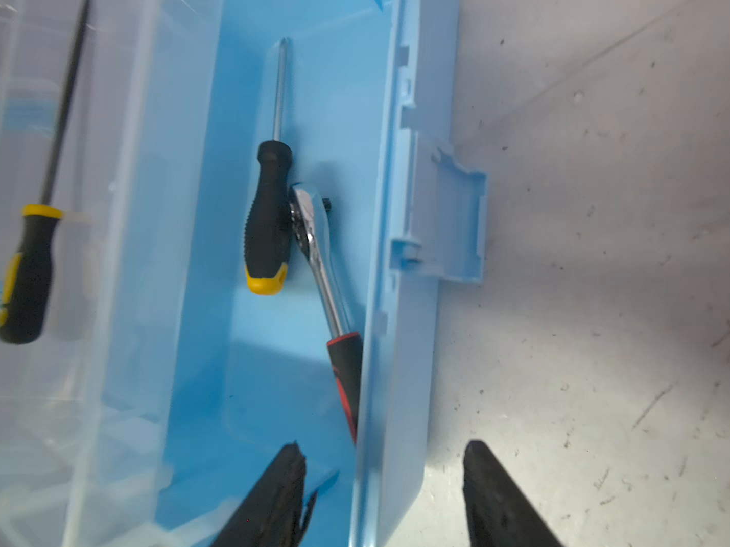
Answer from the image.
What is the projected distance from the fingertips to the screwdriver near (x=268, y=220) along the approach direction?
Looks like 11.0 centimeters.

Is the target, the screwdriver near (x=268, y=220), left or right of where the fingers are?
I'm going with left.

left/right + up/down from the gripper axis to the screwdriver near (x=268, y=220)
It's 6.0 centimeters to the left and 2.7 centimeters up.

